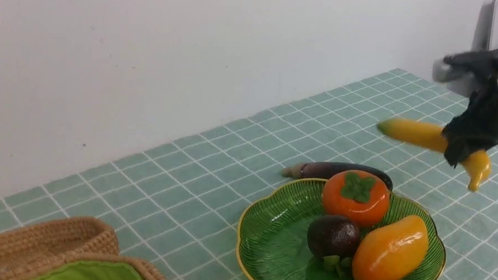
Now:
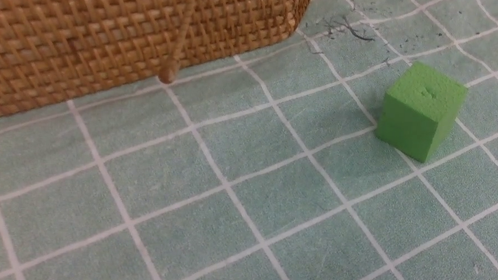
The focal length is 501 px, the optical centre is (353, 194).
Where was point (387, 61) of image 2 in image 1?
out of view
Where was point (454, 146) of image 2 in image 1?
out of view
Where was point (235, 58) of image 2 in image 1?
out of view
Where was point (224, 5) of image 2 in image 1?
out of view
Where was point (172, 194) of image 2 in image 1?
out of view
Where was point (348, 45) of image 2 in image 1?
out of view
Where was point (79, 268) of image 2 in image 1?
out of view
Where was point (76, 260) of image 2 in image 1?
out of view
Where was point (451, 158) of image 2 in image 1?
out of view
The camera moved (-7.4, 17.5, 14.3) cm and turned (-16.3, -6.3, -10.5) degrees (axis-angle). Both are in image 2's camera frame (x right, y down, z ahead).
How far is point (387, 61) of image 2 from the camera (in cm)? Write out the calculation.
Match in image 1: out of view, so can't triangulate
Depth ~ 32.7 cm
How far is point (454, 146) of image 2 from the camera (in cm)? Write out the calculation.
Match in image 1: out of view, so can't triangulate
Depth ~ 29.6 cm
